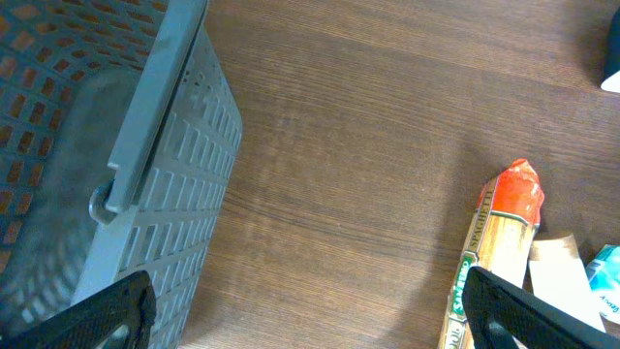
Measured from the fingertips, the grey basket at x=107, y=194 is 111 mm away.
